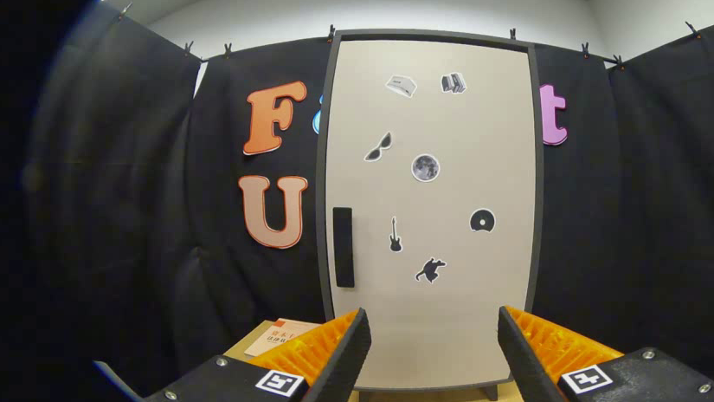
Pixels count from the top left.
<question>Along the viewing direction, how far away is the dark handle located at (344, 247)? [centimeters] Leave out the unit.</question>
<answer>43.8</answer>
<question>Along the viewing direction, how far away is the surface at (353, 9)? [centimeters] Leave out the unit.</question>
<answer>109.3</answer>
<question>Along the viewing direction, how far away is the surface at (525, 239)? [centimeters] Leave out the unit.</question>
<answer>40.6</answer>
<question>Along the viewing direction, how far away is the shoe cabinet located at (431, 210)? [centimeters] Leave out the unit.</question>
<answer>43.7</answer>
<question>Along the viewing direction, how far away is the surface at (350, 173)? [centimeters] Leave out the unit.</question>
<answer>45.9</answer>
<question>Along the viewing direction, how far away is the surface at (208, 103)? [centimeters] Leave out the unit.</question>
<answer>118.2</answer>
